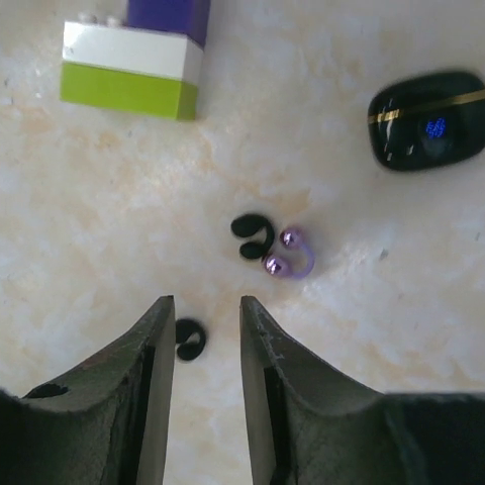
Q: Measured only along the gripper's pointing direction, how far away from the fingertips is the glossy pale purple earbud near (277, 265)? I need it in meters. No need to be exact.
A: Close to 0.07 m.
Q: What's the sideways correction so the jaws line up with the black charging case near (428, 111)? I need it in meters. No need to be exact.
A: Roughly 0.10 m to the right.
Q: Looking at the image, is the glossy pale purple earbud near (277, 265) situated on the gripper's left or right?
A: right
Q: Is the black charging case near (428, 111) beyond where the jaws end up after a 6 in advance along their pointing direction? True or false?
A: false
